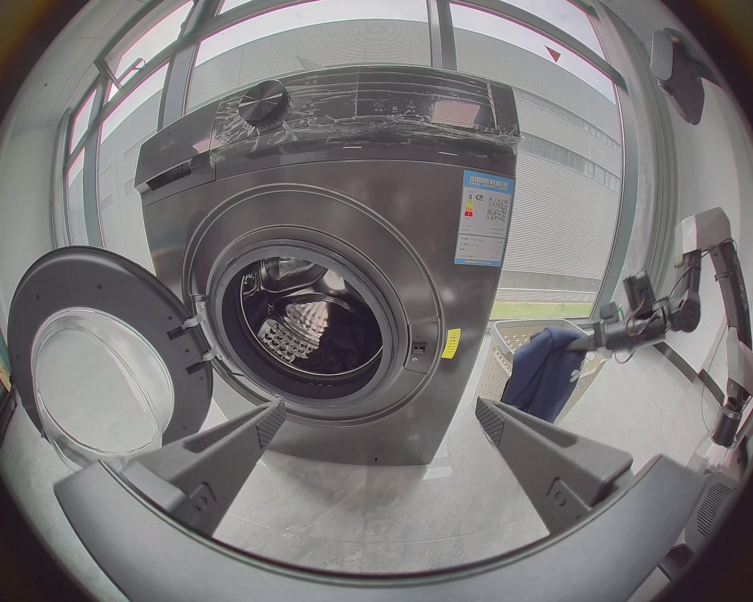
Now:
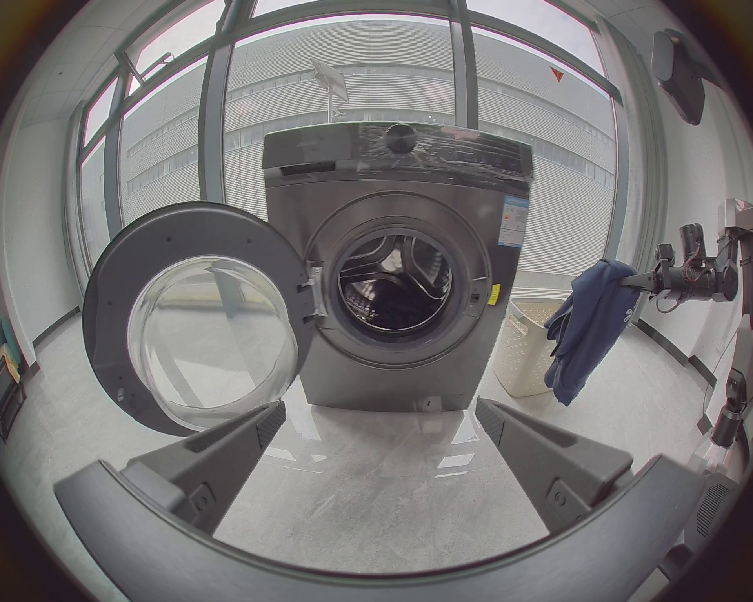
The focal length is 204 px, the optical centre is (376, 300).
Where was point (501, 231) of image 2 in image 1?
[459, 240]
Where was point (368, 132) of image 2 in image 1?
[226, 108]
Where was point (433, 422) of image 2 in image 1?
[384, 478]
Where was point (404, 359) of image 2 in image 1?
[331, 415]
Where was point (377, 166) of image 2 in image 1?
[233, 153]
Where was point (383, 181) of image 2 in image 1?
[244, 175]
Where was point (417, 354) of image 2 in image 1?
[346, 412]
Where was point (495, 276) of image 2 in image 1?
[451, 317]
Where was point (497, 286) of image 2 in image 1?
[455, 332]
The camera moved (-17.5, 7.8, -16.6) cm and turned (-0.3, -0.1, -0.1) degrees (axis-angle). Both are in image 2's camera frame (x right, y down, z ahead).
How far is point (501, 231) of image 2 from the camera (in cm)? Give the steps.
In image 1: (459, 240)
Lens distortion: too large to triangulate
Depth by eye: about 39.3 cm
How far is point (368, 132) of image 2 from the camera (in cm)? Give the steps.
In image 1: (226, 108)
Lens distortion: too large to triangulate
Depth by eye: about 32.5 cm
